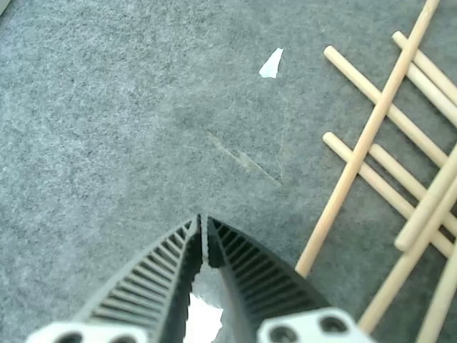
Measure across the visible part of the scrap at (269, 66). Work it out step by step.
Real span ≈ 1.3 cm
Edge pixels: (266, 78), (273, 51)
Span in the image = √((273 − 266)² + (78 − 51)²) = 28 px
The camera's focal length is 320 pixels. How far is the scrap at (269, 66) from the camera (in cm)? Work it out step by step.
Distance = focal length × real span / span in the image = 320 × 1.3 / 28 = 14.9 cm
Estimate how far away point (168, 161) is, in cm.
14.8
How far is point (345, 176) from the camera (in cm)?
13.5
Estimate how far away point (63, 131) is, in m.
0.156
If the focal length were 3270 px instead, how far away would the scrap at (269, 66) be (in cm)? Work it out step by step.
Distance = focal length × real span / span in the image = 3270 × 1.3 / 28 = 151.8 cm
